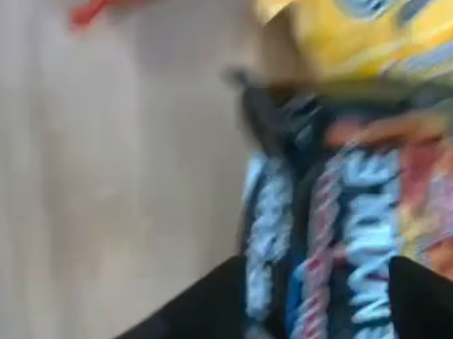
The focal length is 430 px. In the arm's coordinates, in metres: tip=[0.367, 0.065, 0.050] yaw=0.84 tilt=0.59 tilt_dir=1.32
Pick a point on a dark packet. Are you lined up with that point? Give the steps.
Dark packet: at (349, 227)
Going straight down, the gripper lands at: (296, 267)
Offset right in the image ≈ 0.013 m
Offset up in the image ≈ 0.011 m
Image right, in the arm's axes = (cos(yaw), sin(yaw)) = (cos(0.84), sin(0.84)) = (0.667, 0.745)
Image up, in the arm's axes = (-sin(yaw), cos(yaw)) = (-0.745, 0.667)
Move = offset right × image right + offset up × image up = 0.013 × (0.667, 0.745) + 0.011 × (-0.745, 0.667) = (0.000, 0.017) m
Target = tip + move = (0.367, 0.065) + (0.000, 0.017) = (0.367, 0.082) m
Length of the move = √(0.000² + 0.017²) = 0.017 m
Lined up (within 0.02 m)? 0.017 < 0.02, so yes
